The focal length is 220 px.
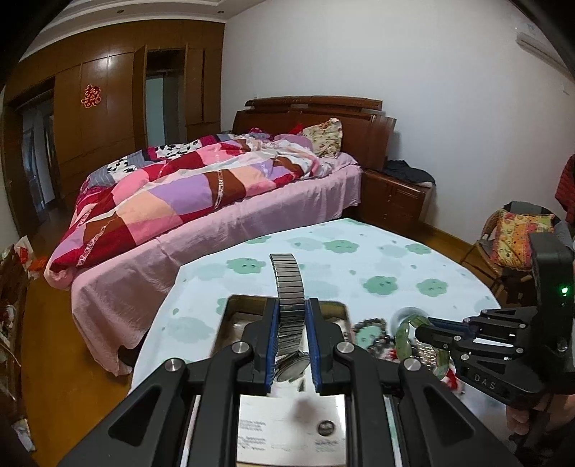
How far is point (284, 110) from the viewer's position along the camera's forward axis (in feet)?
6.834

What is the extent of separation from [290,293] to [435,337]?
148 mm

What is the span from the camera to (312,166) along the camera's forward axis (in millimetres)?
1328

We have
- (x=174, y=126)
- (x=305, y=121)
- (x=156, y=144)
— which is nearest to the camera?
(x=305, y=121)

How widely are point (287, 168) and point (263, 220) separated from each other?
0.444 meters

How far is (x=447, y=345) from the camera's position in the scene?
14.2cm

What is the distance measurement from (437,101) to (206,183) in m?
1.817

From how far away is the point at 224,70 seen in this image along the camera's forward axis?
8.364ft

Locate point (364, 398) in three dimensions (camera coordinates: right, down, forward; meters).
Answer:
(0.022, 0.044, 0.051)

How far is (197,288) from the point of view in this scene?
12.71 inches

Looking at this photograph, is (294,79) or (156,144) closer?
(294,79)

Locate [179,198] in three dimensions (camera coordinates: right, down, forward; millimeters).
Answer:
(-435, -193, 778)

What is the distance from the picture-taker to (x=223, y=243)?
2.862 feet

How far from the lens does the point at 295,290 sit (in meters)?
0.121

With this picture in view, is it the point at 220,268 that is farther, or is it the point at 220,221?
the point at 220,221

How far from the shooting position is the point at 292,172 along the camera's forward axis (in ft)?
4.142

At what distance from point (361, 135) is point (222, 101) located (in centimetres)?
252.4

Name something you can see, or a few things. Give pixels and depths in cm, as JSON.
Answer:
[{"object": "watch", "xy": [289, 316], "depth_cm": 11.6}]
